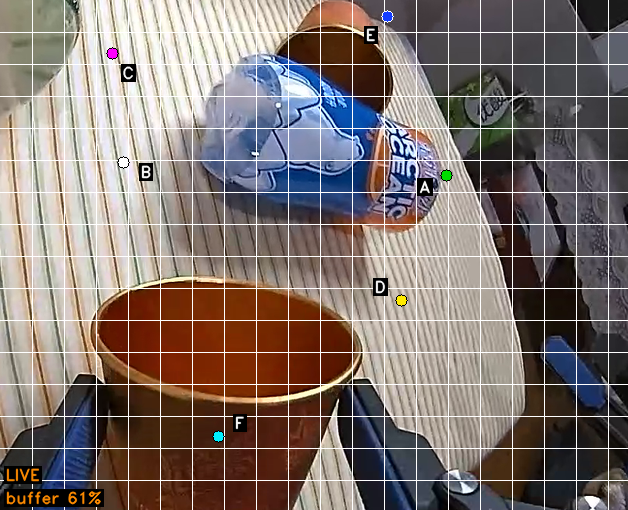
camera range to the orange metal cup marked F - 9.0 centimetres
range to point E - 52.2 centimetres
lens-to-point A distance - 43.4 centimetres
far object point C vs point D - Point D
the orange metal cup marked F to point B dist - 14.4 centimetres
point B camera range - 19.4 centimetres
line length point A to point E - 22.9 centimetres
